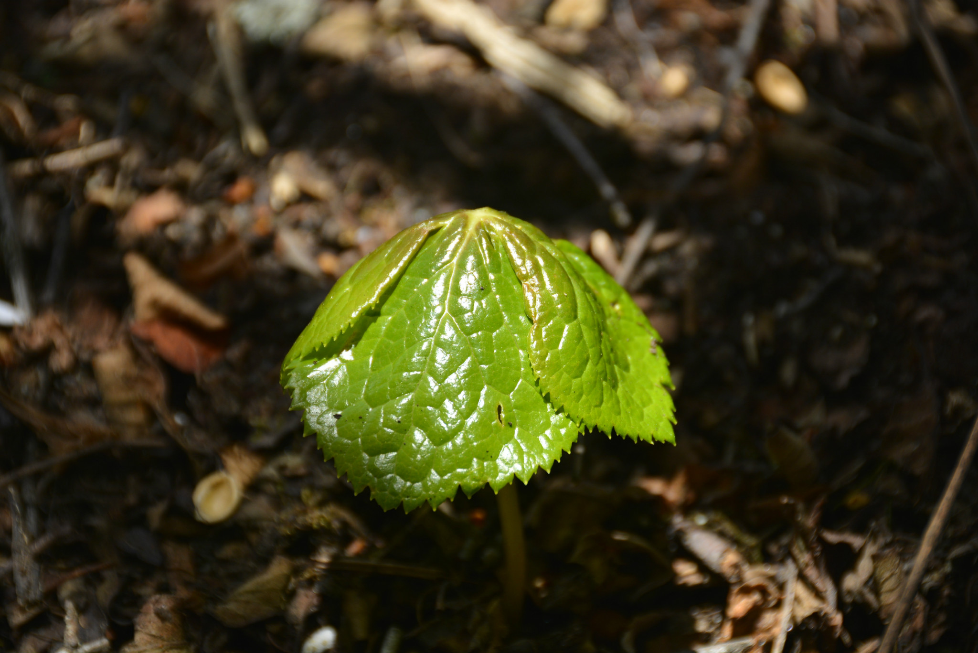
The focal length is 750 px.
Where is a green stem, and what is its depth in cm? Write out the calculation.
Position in the image: (513, 552)
Endpoints: (510, 484), (515, 626)
Size in pixels = sqrt((515 - 510)^2 + (626 - 484)^2) = 142 px
True size ≈ 3.1 cm
Distance from the camera = focal length * true size / size in pixels = 750 * 3.1 / 142 = 16.4 cm
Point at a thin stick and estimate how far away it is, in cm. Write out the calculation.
Position in the image: (572, 147)
Endpoints: (504, 72), (631, 223)
Size in pixels = sqrt((631 - 504)^2 + (223 - 72)^2) = 197 px
True size ≈ 6.4 cm
Distance from the camera = focal length * true size / size in pixels = 750 * 6.4 / 197 = 24.4 cm
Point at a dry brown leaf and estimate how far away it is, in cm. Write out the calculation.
Position in the image: (165, 297)
Endpoints: (122, 262), (219, 329)
Size in pixels = sqrt((219 - 122)^2 + (329 - 262)^2) = 118 px
True size ≈ 3.3 cm
Distance from the camera = focal length * true size / size in pixels = 750 * 3.3 / 118 = 21.0 cm
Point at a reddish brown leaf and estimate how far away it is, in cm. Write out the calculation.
Position in the image: (181, 344)
Endpoints: (129, 327), (220, 357)
Size in pixels = sqrt((220 - 129)^2 + (357 - 327)^2) = 96 px
True size ≈ 2.6 cm
Distance from the camera = focal length * true size / size in pixels = 750 * 2.6 / 96 = 20.3 cm
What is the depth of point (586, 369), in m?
0.134
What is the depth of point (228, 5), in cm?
27.2
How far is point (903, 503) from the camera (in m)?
0.179
